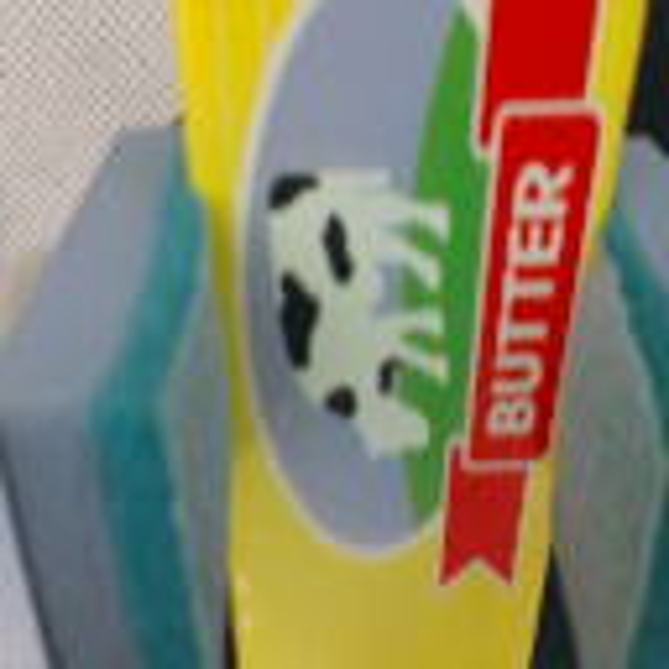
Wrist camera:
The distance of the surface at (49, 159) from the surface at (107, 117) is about 0.7 inches.
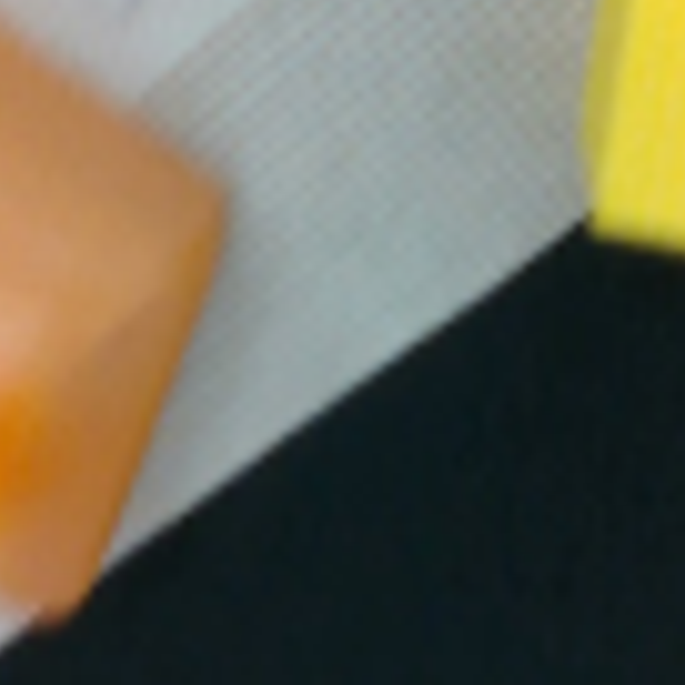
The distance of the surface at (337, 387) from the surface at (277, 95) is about 1.3 inches.
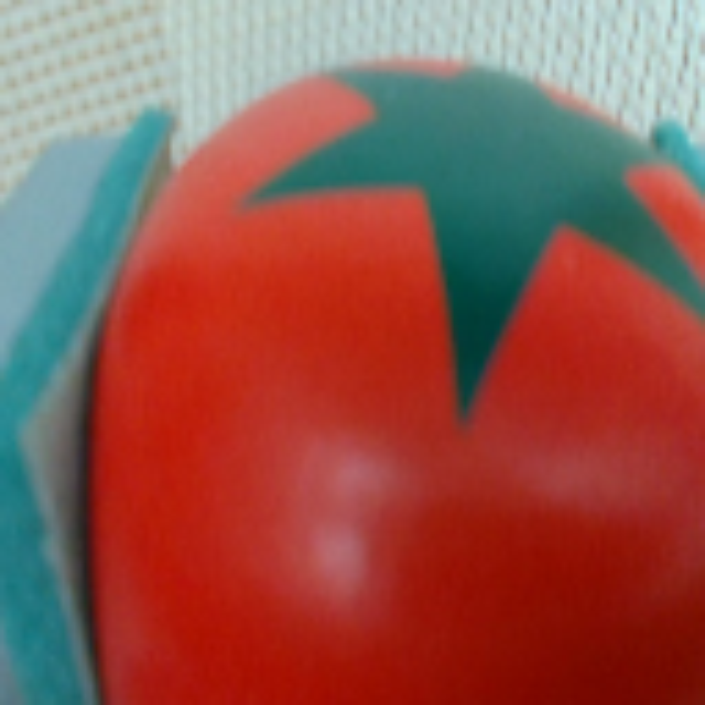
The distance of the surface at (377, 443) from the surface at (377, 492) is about 0.1 inches.
